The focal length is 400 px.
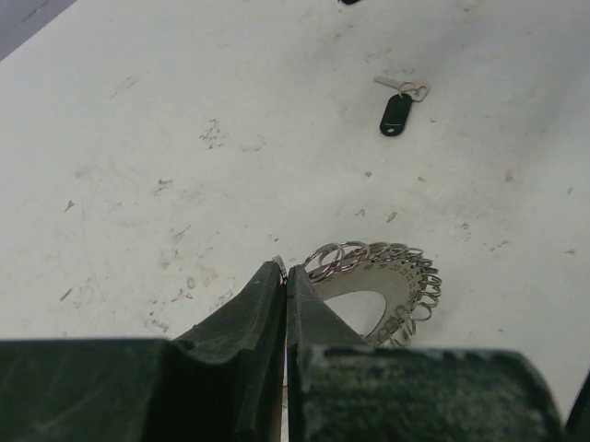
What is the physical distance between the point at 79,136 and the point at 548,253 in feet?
1.470

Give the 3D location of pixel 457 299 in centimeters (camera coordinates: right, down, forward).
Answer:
(11.2, 5.4, 27.3)

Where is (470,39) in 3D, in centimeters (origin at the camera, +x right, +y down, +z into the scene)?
(17.0, -17.6, 38.3)

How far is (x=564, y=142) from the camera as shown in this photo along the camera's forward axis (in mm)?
313

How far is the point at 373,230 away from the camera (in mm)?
309

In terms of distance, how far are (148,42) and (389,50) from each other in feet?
0.938

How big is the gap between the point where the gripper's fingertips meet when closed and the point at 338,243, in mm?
165

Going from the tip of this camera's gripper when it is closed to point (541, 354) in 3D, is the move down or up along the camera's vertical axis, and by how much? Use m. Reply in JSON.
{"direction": "down", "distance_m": 0.065}

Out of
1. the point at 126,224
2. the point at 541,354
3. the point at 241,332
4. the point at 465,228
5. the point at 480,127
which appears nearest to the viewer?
the point at 241,332

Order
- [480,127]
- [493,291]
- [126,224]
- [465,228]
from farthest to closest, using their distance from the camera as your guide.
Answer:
[126,224] → [480,127] → [465,228] → [493,291]

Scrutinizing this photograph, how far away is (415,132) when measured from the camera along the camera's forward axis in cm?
34.5

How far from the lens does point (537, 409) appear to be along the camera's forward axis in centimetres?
2.9

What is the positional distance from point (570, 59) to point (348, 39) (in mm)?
205

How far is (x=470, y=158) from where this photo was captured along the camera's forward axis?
322 millimetres

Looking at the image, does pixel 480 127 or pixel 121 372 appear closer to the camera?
pixel 121 372

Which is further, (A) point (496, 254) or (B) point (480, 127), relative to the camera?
(B) point (480, 127)

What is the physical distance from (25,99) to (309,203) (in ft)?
1.266

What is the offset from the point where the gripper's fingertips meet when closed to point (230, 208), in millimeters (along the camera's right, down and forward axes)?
(-52, -29, 195)

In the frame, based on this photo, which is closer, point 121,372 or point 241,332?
point 121,372

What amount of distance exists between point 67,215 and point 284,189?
209 millimetres

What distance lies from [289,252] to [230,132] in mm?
144

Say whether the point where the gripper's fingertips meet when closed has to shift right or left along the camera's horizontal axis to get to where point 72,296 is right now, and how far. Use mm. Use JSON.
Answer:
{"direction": "left", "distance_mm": 184}

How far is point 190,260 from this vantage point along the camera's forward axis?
0.328 m

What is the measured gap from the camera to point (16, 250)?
0.369 meters

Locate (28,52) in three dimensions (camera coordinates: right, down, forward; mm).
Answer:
(-349, -222, 523)

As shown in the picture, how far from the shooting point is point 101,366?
0.032 metres

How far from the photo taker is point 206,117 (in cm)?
40.2
